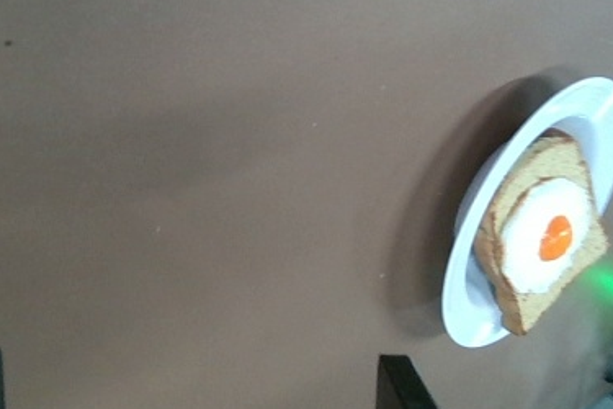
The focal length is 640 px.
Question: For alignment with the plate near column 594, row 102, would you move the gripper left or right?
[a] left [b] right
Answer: b

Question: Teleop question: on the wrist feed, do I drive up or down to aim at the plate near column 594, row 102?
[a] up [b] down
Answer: a

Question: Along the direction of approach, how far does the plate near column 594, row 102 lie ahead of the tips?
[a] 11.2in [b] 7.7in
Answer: a

